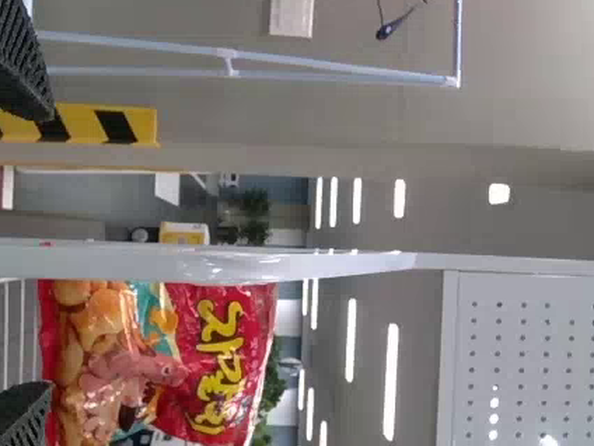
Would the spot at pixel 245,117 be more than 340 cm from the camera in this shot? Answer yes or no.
No
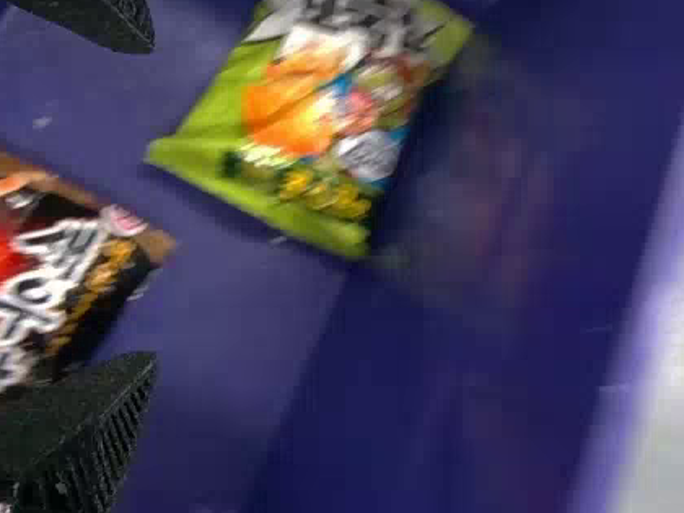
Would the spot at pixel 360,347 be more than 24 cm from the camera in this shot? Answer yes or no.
Yes
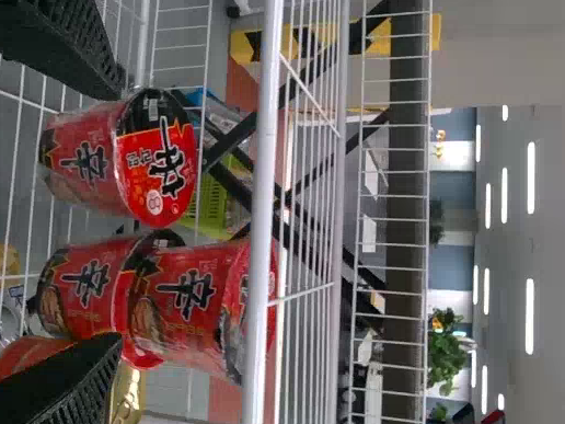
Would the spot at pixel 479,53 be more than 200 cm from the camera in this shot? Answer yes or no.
No
